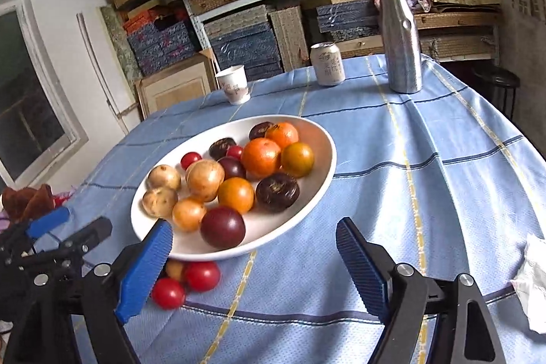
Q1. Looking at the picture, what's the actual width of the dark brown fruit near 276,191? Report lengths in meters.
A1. 0.043 m.

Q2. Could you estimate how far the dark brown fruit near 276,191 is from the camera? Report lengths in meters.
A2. 0.228 m.

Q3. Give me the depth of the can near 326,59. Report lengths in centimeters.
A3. 45.3 cm.

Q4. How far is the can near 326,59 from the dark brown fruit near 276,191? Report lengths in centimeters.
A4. 34.9 cm.

